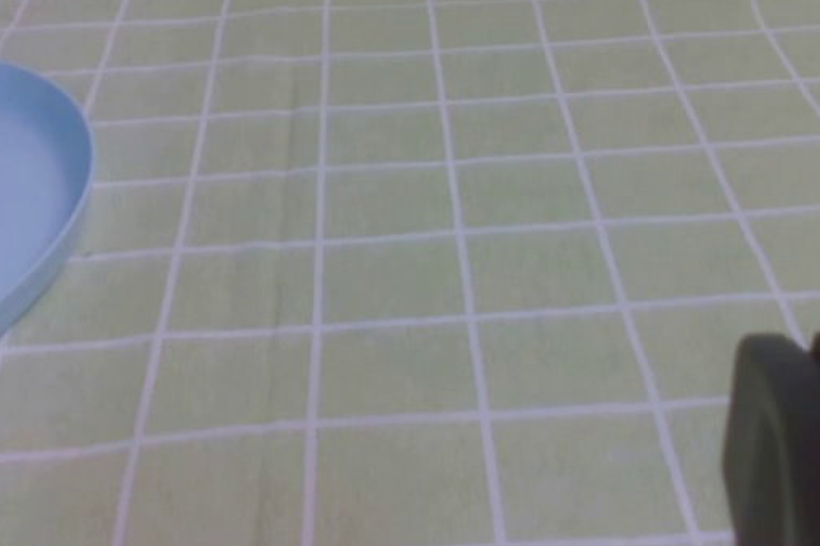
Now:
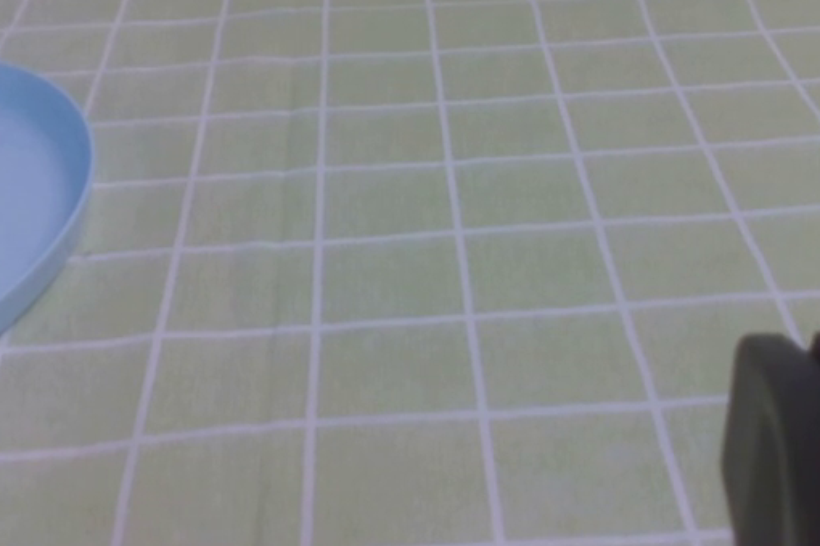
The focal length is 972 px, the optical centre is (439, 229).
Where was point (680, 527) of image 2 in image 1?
[682, 529]
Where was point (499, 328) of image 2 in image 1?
[500, 328]
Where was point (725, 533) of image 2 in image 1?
[727, 535]
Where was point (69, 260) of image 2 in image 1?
[70, 261]
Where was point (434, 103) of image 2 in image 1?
[436, 102]
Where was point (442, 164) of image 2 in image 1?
[444, 164]
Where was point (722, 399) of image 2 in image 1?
[724, 400]
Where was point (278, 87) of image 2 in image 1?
[279, 86]
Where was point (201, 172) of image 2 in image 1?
[202, 172]
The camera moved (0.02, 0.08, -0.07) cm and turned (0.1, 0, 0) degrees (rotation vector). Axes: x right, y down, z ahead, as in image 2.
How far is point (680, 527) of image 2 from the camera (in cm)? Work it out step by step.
In image 1: (682, 529)
Lens distortion: small
Without the rotation = (682, 529) rotated by (-0.1, 0, 0) degrees = (682, 531)
Disparity in y = 531 − 527 = 4 px, too small to triangulate
Estimated depth ≈ 26.3 cm
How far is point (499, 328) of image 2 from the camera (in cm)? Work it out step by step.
In image 1: (500, 328)
Lens distortion: small
Without the rotation = (500, 328) rotated by (-0.1, 0, 0) degrees = (500, 330)
Disparity in y = 330 − 328 = 2 px, too small to triangulate
Estimated depth ≈ 31.9 cm
